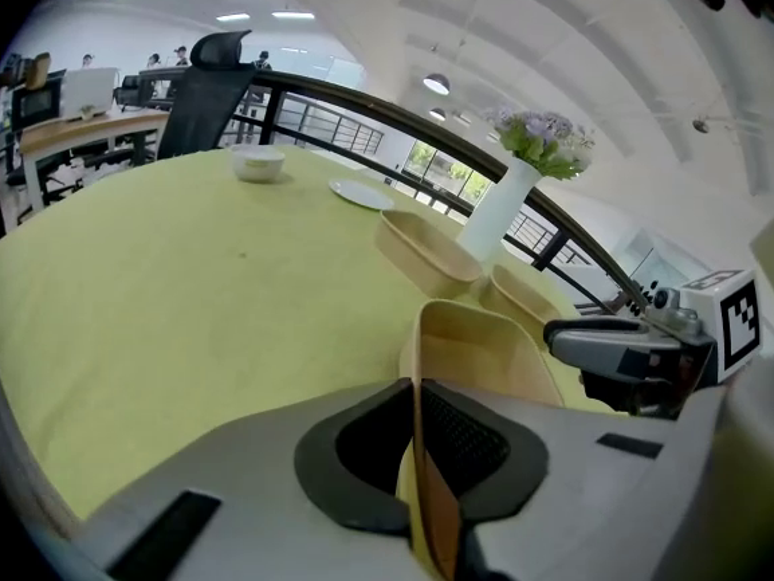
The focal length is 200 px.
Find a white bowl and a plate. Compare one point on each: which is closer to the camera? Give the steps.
White bowl: pixel (256, 164), depth ≈ 24.1 cm
Plate: pixel (362, 193), depth ≈ 43.0 cm
Comparison: 24.1 < 43.0
Closer to the camera: white bowl
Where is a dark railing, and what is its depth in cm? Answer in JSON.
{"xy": [349, 105], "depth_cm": 59.0}
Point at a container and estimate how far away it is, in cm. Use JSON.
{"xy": [484, 346], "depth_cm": 16.9}
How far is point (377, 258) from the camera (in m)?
0.270
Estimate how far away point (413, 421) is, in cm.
9.9
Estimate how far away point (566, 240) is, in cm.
80.3
